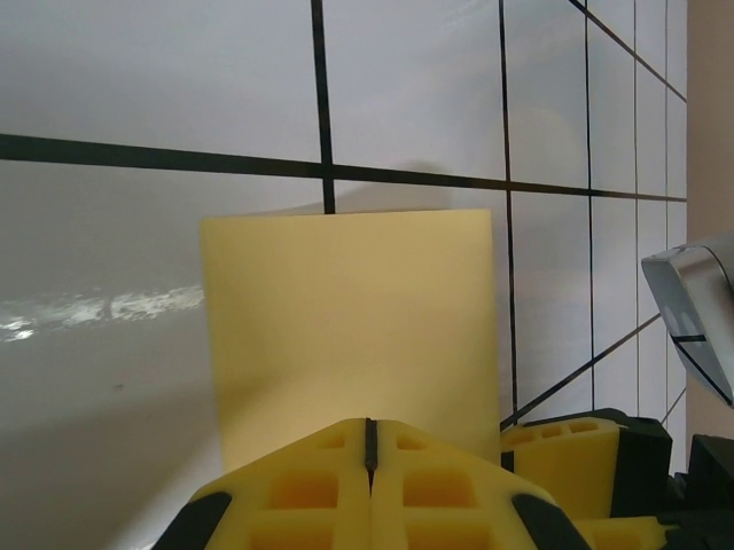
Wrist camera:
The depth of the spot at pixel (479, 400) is 16 centimetres.
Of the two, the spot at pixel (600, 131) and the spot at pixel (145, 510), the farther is the spot at pixel (600, 131).
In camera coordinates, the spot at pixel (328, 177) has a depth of 12 centimetres.
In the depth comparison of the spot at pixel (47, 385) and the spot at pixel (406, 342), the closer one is the spot at pixel (47, 385).
